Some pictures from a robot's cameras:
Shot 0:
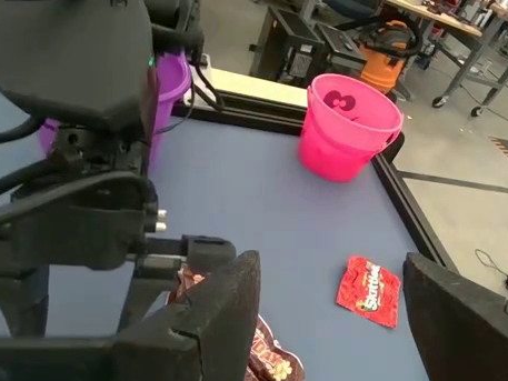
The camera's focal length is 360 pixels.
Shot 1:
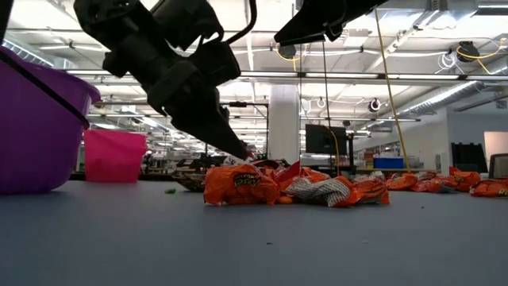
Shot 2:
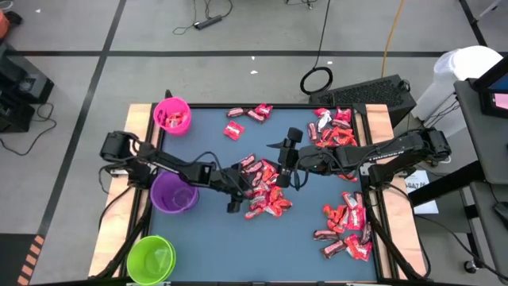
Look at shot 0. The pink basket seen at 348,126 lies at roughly 481 millimetres from the camera.
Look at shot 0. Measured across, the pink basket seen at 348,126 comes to 137 millimetres.
